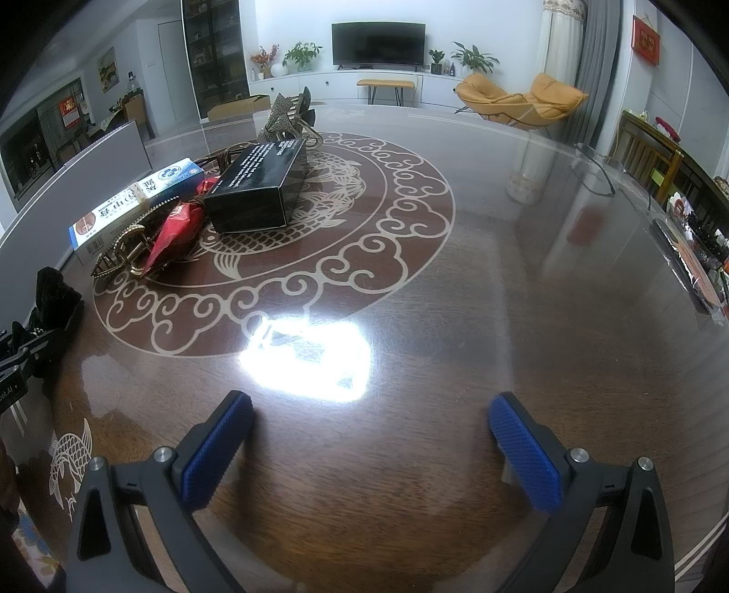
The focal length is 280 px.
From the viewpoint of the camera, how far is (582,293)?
0.167 m

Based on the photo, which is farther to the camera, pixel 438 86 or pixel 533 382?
pixel 438 86

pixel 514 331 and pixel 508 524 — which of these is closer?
pixel 508 524

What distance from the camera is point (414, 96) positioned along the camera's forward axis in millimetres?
2086

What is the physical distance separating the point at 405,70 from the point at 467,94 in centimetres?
85.5

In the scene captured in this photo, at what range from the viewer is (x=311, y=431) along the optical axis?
0.117 m

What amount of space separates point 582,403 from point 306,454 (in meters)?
0.150

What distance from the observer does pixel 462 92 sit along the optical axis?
1.561 metres

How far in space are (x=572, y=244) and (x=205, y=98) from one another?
3.817 m

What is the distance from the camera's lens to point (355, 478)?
4.15 inches

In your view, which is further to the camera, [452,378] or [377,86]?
[377,86]

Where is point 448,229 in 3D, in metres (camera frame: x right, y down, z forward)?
(0.056, -0.061, 0.199)

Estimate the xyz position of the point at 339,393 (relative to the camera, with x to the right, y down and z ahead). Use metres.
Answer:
(-0.016, 0.040, 0.128)

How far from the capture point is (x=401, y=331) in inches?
5.84

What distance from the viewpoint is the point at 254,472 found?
10.4 centimetres

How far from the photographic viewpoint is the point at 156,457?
0.061 m

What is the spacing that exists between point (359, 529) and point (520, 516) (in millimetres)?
74

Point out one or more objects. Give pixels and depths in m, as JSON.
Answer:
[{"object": "round wooden table", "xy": [410, 456], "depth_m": 0.112}, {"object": "lamp glare", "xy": [310, 361], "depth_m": 0.138}]
